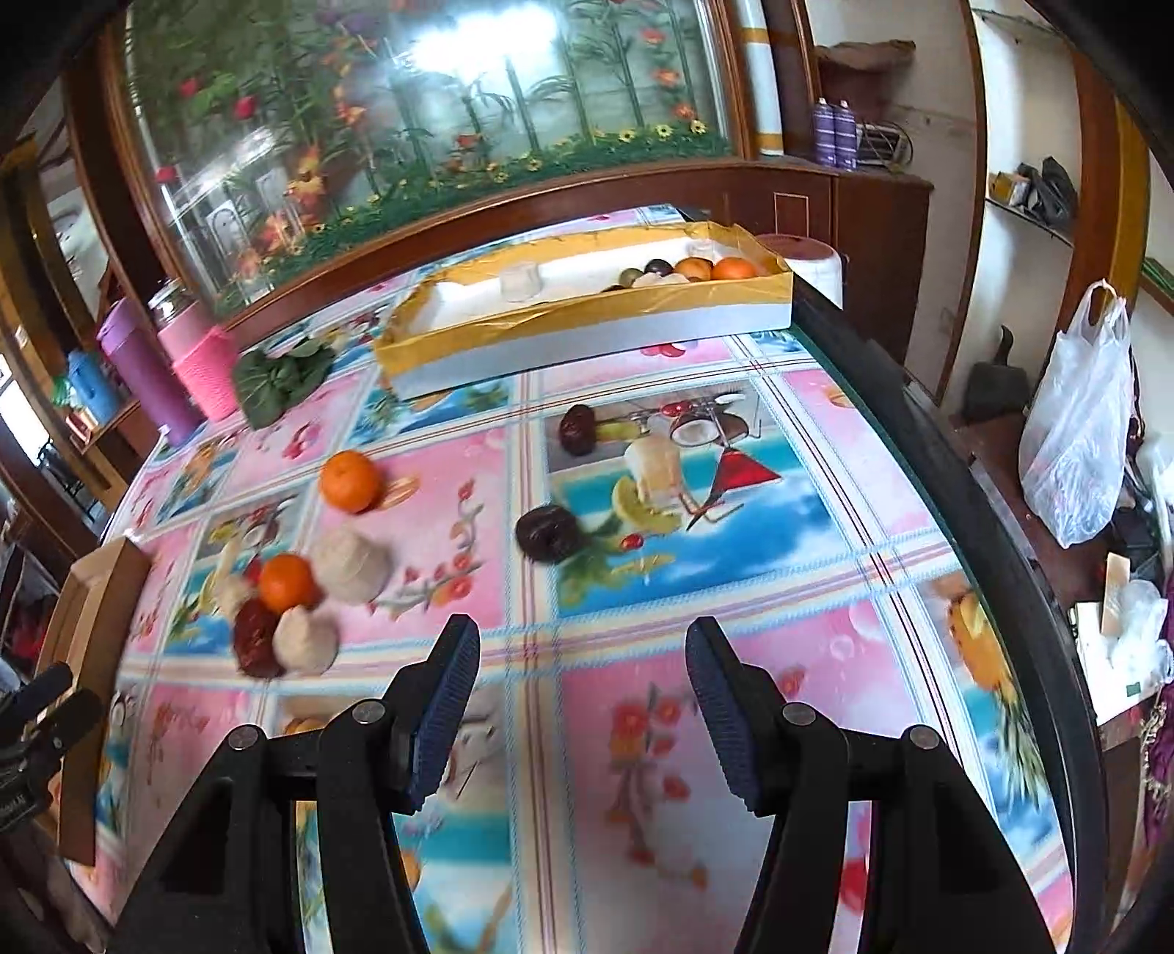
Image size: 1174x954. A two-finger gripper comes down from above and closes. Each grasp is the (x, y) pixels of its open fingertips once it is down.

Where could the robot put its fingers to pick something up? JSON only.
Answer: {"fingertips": [[322, 525], [395, 463]]}

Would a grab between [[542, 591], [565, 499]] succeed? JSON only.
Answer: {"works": true}

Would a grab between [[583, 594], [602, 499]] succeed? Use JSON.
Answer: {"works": false, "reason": "slips"}

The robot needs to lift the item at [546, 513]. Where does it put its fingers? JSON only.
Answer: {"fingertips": [[498, 570], [604, 514]]}

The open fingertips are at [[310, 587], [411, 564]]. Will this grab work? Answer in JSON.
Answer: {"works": false, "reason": "blocked"}

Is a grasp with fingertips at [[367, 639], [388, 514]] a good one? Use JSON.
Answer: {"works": true}

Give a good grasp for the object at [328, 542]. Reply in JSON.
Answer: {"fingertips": [[321, 615], [395, 534]]}

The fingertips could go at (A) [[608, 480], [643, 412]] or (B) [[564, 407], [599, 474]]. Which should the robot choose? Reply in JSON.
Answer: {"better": "B", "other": "misses"}

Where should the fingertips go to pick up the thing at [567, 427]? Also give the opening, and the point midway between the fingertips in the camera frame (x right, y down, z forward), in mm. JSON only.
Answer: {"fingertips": [[547, 435], [617, 438]], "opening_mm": 39, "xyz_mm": [1, -36, 233]}

